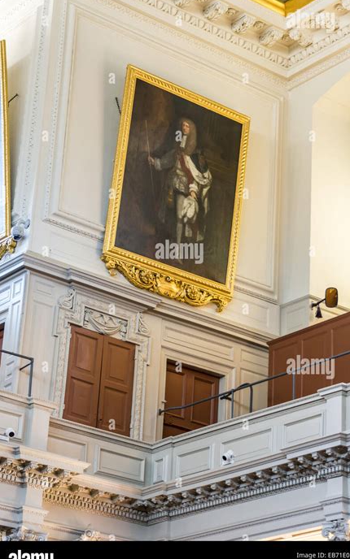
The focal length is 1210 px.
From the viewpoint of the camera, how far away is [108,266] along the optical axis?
1614 cm

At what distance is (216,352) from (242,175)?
2678mm

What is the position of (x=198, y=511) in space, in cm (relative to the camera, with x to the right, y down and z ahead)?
(28, 282, 1467)

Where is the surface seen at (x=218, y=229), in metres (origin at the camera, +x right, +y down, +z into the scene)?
(0.62, -0.72, 17.34)

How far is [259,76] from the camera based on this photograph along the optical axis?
1882 centimetres

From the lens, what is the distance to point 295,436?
533 inches

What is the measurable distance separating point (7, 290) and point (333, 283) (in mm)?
4912

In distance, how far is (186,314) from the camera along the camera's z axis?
16.8 m

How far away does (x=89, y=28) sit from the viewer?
17.1m

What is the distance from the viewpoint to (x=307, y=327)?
16.7 meters

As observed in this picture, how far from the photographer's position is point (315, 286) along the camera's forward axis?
691 inches

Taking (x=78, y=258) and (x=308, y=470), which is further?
(x=78, y=258)

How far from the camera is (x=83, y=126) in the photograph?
54.6 feet

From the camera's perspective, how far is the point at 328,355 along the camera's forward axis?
1598 centimetres

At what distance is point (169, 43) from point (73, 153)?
8.59ft

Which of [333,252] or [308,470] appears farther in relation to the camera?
[333,252]

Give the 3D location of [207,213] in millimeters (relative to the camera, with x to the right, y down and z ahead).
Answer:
(460, -950, 17290)

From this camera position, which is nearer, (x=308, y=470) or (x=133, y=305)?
(x=308, y=470)

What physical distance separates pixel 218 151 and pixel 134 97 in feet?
5.16

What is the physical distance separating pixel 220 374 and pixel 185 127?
3566mm

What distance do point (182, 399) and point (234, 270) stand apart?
205cm
